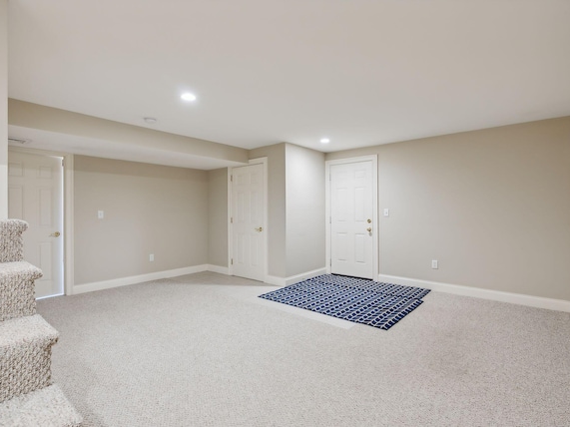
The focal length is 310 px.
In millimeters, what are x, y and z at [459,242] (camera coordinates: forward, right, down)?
(4411, 2420, 409)

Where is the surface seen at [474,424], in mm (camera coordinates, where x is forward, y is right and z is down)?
(1769, 1052, 1174)

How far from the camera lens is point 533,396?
204 centimetres

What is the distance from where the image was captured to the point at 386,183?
505 cm

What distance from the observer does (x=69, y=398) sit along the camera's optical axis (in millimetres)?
1927

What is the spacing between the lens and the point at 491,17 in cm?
184

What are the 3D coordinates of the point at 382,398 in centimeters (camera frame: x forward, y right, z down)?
(200, 62, 118)

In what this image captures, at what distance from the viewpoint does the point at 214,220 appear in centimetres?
607

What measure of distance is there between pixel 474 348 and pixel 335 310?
1380 mm

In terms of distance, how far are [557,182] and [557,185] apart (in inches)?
1.4

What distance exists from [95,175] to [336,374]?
14.0 feet

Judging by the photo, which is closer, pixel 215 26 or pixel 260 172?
pixel 215 26

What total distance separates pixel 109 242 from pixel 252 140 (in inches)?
106

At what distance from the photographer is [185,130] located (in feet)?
13.4

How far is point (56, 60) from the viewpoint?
2.21m

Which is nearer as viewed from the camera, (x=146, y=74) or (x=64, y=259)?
(x=146, y=74)

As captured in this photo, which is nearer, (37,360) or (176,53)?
(37,360)

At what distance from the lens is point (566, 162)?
3.69 meters

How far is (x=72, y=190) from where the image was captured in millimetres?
4263

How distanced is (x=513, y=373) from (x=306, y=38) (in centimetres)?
276

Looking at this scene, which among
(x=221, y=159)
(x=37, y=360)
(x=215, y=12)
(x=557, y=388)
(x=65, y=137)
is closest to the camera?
(x=37, y=360)

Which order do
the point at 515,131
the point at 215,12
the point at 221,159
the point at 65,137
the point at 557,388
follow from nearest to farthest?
the point at 215,12
the point at 557,388
the point at 65,137
the point at 515,131
the point at 221,159

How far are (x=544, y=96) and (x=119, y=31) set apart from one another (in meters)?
3.71
